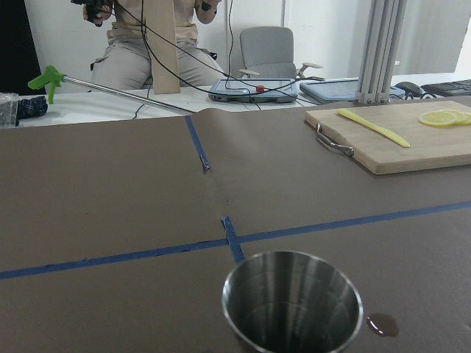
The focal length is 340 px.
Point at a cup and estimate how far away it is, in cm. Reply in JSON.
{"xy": [288, 301], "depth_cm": 19.9}
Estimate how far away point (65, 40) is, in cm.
217.9
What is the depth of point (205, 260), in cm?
30.5
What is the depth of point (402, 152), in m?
0.471
